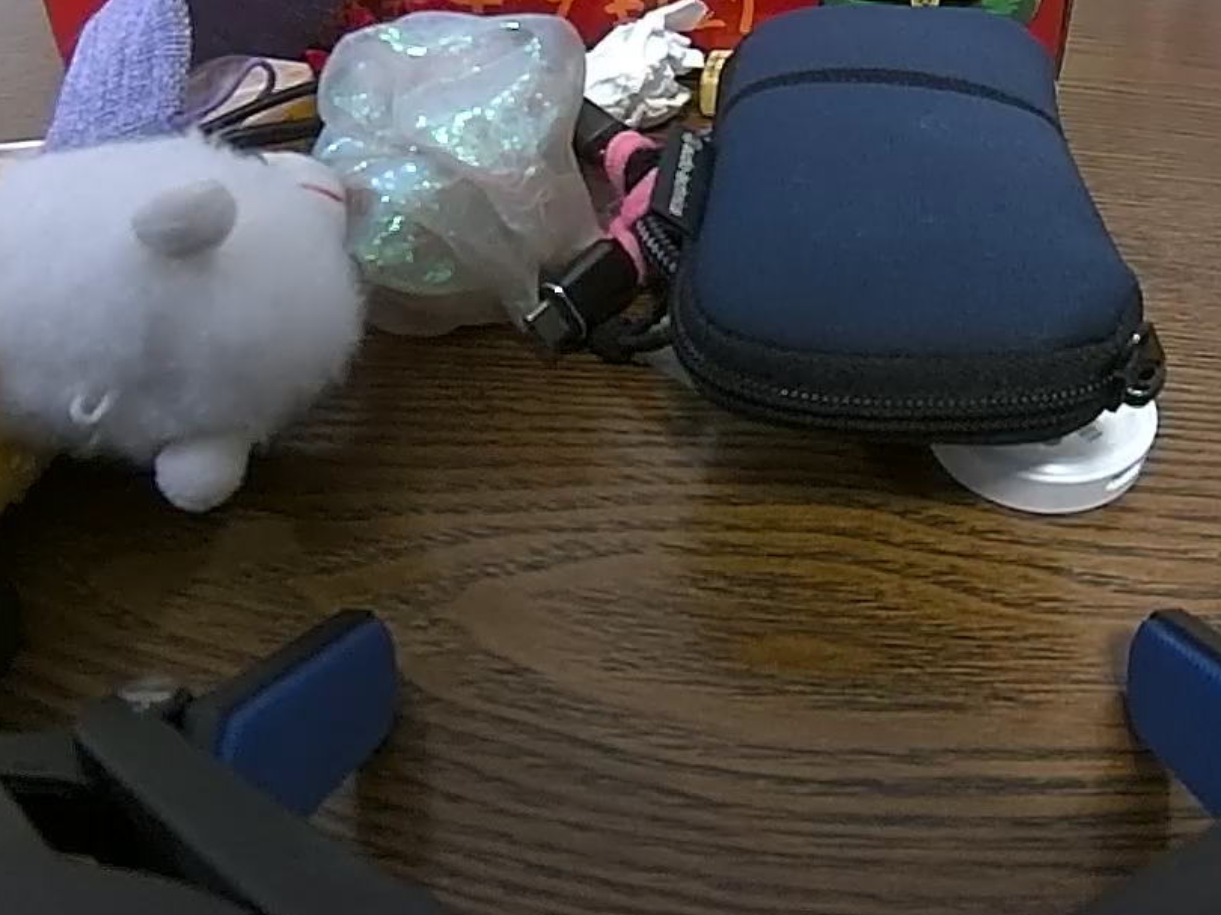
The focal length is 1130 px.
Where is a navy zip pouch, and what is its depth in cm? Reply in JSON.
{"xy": [902, 257], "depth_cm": 15.6}
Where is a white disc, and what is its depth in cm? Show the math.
Position in the image: (1069, 474)
Opposite edges: (966, 487), (1150, 449)
Size in pixels = √((1150 - 966)² + (487 - 449)²) = 188 px
True size ≈ 3.2 cm
Distance = focal length × true size / size in pixels = 1130 × 3.2 / 188 = 19.2 cm
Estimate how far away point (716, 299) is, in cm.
15.4
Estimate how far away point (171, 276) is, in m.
0.145
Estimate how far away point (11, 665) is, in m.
0.148
